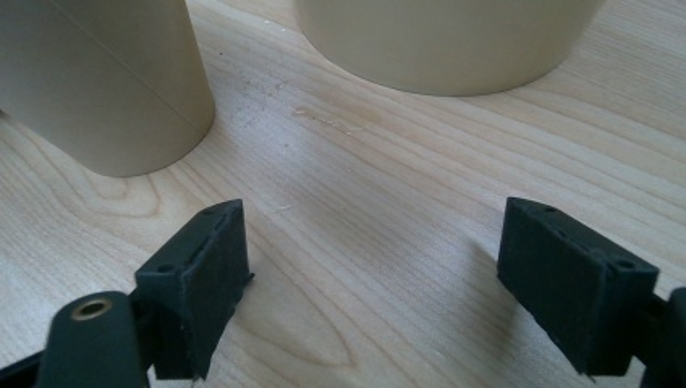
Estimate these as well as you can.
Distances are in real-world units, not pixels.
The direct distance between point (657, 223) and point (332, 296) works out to 105 mm.
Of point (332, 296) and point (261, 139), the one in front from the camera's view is point (332, 296).
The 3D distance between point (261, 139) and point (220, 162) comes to 16 mm.
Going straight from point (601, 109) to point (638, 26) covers 60 mm.
